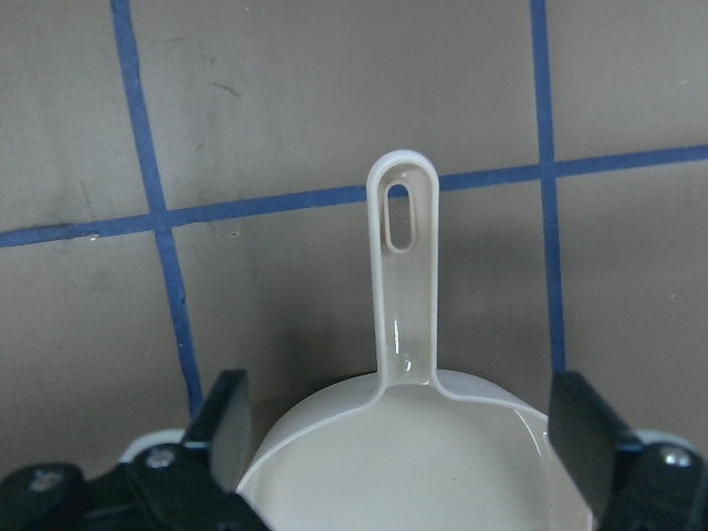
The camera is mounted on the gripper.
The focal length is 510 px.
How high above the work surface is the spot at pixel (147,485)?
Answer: 22.3 centimetres
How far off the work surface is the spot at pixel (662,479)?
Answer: 22.9 centimetres
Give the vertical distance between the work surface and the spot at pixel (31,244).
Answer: 0.0 centimetres
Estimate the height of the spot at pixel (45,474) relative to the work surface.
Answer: 21.7 centimetres
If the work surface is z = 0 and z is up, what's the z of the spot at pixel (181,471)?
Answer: 22.0 centimetres
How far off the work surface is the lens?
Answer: 31.2 centimetres
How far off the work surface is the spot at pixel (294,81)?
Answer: 0.0 centimetres
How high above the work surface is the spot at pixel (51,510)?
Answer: 22.6 centimetres
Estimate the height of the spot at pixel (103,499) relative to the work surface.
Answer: 21.8 centimetres
